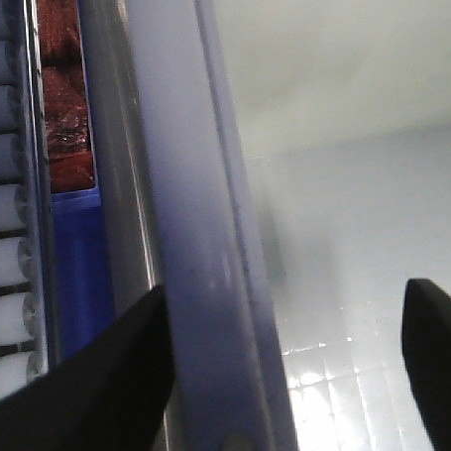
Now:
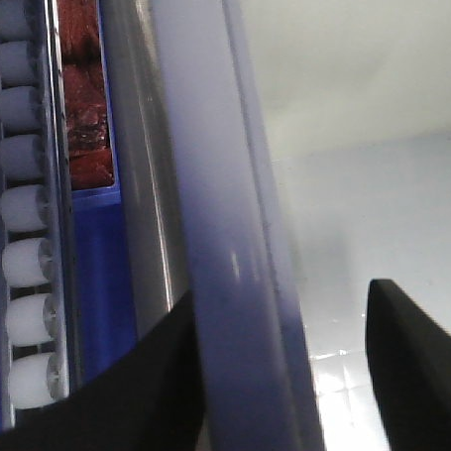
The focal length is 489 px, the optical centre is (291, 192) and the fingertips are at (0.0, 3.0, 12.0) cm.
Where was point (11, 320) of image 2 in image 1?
out of view
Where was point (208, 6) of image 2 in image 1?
[180, 3]
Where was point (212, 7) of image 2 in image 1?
[184, 4]
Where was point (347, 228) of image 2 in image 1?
[327, 225]
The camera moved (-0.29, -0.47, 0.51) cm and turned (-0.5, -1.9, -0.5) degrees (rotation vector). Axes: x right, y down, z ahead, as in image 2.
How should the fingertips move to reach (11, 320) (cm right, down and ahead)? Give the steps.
In image 1: out of view, so can't triangulate
Depth by eye ≈ 28.9 cm
Right of the camera ≈ -16.4 cm
Down from the camera ≈ 7.5 cm
Offset = (right, down, depth) − fingertips = (-16.4, 7.5, 28.9) − (0.0, 3.0, 12.0) = (-16.4, 4.5, 16.9) cm
Would closing now pinch that exact spot? no
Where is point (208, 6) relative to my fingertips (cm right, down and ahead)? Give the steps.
In image 1: (180, 3)
Lens distortion: small
With the camera's turn undone = (180, 3) rotated by (0.5, 1.9, 0.5) degrees = (198, -1)
Parallax in x = 198 − 208 = -10 px
Pixels from centre = 198 − 291 = -93 px
Depth = (focal length × move right − pixels from centre × move ahead) ÷ parallax = (489 × (-0.29) − (-93) × 0.51) ÷ (-10) = (-141.81 − (-47.43)) ÷ (-10) = -94.38 ÷ (-10) = 9.4 cm
Right of the camera = (x − centre x) × depth ÷ focal length = (208 − 291) × 9.4 ÷ 489 = -1.6 cm
Down from the camera = (y − centre y) × depth ÷ focal length = (6 − 192) × 9.4 ÷ 489 = -3.6 cm
Offset = (right, down, depth) − fingertips = (-1.6, -3.6, 9.4) − (0.0, 3.0, 12.0) = (-1.6, -6.6, -2.6) cm
Would closing now pinch that exact spot? no
